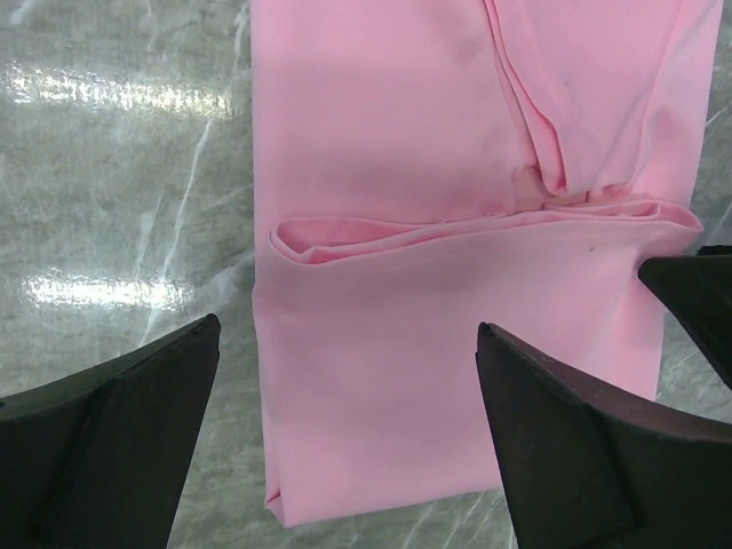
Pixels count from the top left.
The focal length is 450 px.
Prompt: For this image, determine the depth of the point at [663, 175]. Answer in inches. Round it.
Response: 9 inches.

Prompt: Compute the depth of the point at [264, 21] in camera coordinates. Answer in inches. Round it.
Response: 8 inches.

Prompt: From where the camera sits, does the point at [145, 392] lie nearer than the point at [443, 244]? Answer yes or no.
Response: Yes.

Prompt: Based on this photo, what's the distance between the point at [663, 175] and the point at [264, 21], in inches? Round it.
Response: 8 inches.

Prompt: Find the depth of the point at [70, 221]. Answer in inches. Round it.
Response: 8 inches.

Prompt: please estimate depth for the point at [378, 204]
Answer in inches. Round it.
Response: 9 inches.

